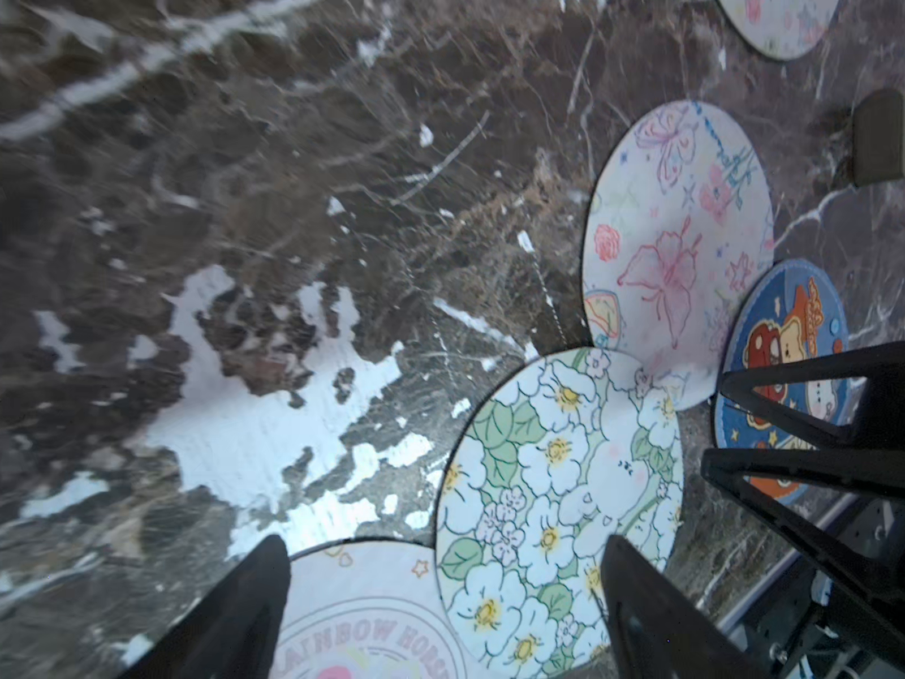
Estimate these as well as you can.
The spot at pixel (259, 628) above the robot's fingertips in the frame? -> no
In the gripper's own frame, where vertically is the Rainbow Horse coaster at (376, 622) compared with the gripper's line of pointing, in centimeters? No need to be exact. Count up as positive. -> -10
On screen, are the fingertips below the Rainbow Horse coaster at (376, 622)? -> no
